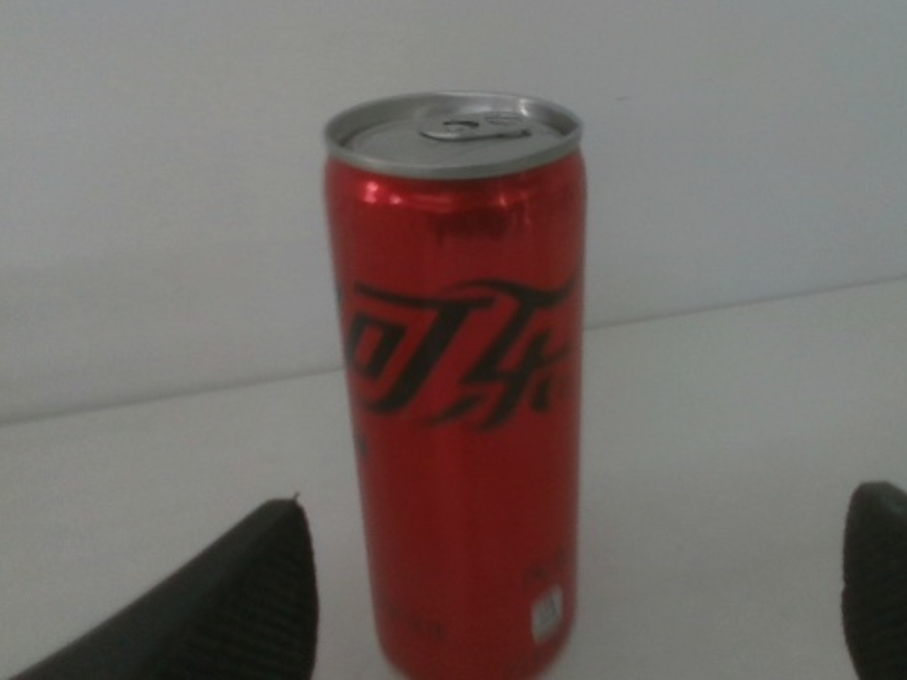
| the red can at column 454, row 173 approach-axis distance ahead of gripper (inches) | 2.5 |
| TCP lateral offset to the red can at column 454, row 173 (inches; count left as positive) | 0.8 |
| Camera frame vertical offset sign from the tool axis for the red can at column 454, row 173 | up |
